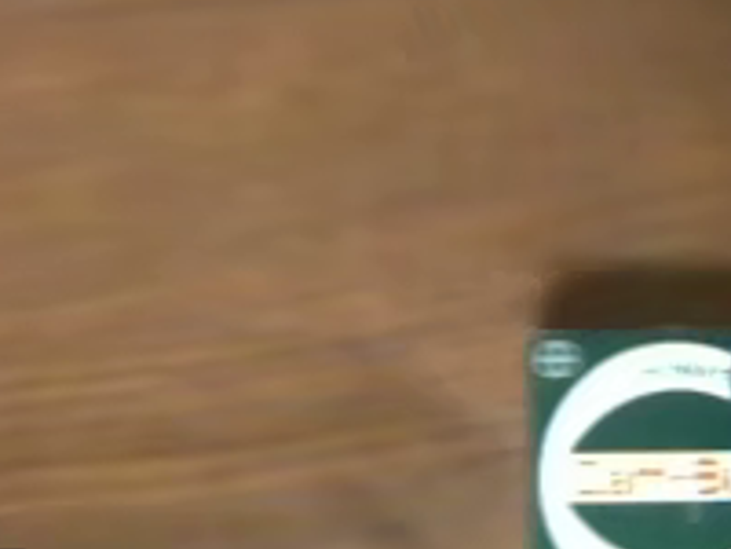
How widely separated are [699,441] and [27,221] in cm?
17.1

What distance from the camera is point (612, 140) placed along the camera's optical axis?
0.273m

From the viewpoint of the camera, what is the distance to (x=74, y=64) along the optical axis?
1.015 ft

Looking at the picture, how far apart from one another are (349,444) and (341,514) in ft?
0.052

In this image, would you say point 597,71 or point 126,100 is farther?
point 126,100

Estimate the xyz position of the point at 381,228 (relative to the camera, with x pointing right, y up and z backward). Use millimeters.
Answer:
(5, 11, -287)

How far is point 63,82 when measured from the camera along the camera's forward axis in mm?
310

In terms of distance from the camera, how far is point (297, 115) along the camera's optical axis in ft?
0.965

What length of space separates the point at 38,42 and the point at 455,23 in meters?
0.103

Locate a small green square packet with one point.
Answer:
(685, 459)

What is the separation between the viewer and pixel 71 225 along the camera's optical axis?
0.307m

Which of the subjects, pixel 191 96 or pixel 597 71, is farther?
pixel 191 96

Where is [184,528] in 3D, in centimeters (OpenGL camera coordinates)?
(-4.0, -5.9, -29.4)

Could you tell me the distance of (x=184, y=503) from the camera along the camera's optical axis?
0.295 meters

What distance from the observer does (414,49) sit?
11.31 inches

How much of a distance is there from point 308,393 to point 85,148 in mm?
82

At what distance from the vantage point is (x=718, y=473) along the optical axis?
23.6cm
